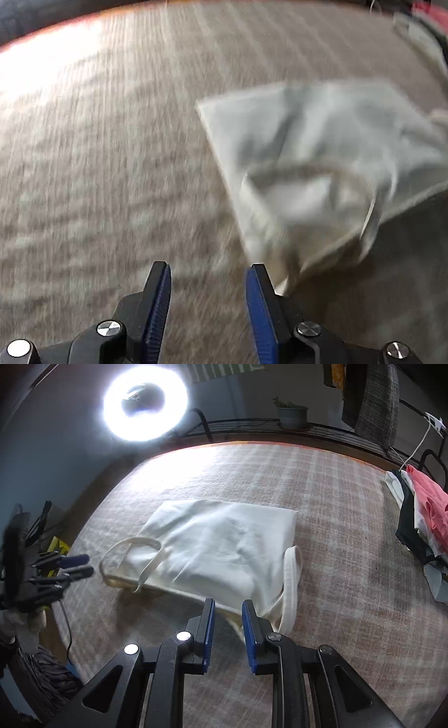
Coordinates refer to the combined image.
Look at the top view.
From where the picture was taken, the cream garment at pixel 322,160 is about 8.9 in away.
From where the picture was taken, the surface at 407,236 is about 7.9 in away.
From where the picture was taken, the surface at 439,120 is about 11.0 in away.
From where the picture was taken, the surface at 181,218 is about 8.0 in away.
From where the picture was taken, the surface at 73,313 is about 6.4 in away.
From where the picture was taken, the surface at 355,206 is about 7.9 in away.
